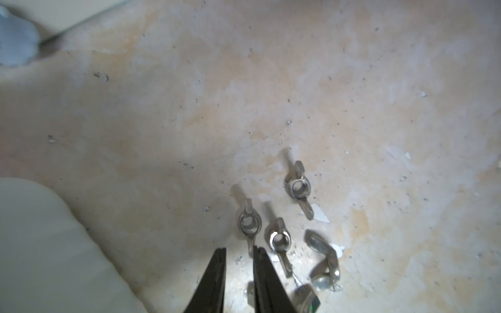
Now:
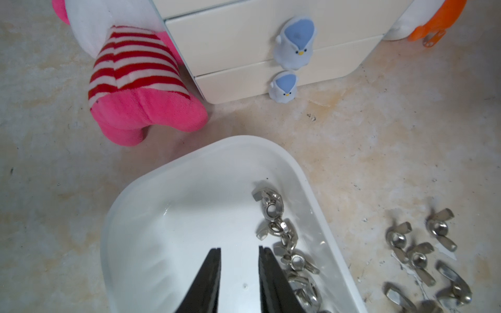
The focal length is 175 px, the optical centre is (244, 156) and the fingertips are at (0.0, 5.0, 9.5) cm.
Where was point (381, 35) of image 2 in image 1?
out of view
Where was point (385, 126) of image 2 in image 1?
[212, 60]
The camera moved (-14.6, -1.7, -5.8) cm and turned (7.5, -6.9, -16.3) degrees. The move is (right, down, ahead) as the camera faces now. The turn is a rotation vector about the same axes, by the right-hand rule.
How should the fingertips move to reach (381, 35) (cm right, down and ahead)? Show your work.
Match in image 1: out of view, so can't triangulate
Depth by eye: about 15.1 cm
Right of the camera: about 11.9 cm
Down from the camera: about -9.8 cm
From the fingertips = (right, down, depth) - fingertips = (11.9, -9.8, 15.1) - (0.0, 5.0, 9.5) = (11.9, -14.8, 5.6) cm
If I closed now, would that point be between the fingertips? no
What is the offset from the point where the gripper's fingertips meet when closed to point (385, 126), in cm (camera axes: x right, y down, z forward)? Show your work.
Match in image 1: (212, 60)
Lens distortion: small
With the camera's turn undone = (212, 60) rotated by (-7.5, 6.9, 16.3) degrees = (258, 86)
Shift in x = 258 - 385 = -127 px
Pixels from centre = 258 - 244 = 14 px
Depth = (focal length * move right - pixels from centre * move ahead) / shift = (175 * (-14.6) - 14 * (-5.8)) / (-127) = (-2555 - (-81.2)) / (-127) = -2473.8 / (-127) = 19.5 cm
Right of the camera: about 15.8 cm
Down from the camera: about -3.2 cm
From the fingertips = (right, down, depth) - fingertips = (15.8, -3.2, 19.5) - (0.0, 5.0, 9.5) = (15.8, -8.2, 10.0) cm
If I closed now, would that point be between the fingertips? no
